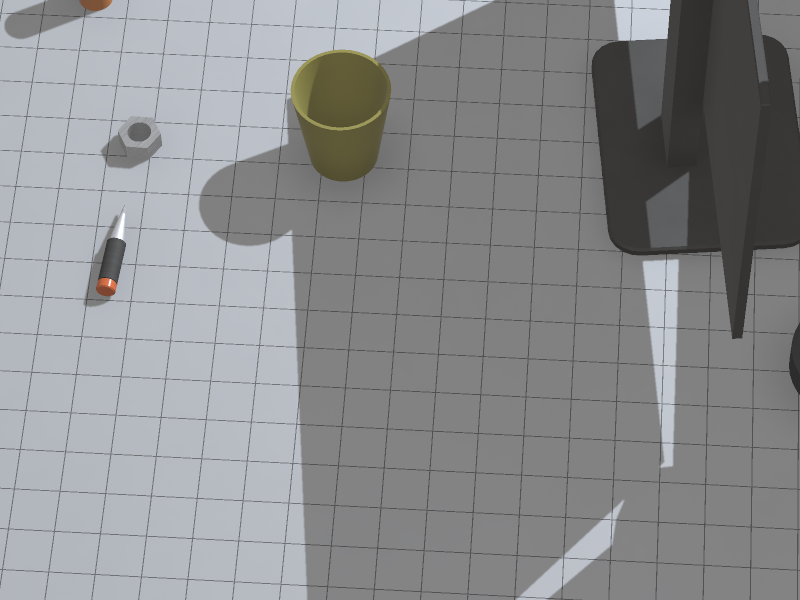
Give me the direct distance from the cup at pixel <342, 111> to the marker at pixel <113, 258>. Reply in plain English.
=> They're about 0.24 m apart.
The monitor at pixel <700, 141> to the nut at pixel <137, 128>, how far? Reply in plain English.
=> 0.48 m or so.
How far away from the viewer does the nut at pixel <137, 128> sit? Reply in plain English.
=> I'd say 2.95 m.
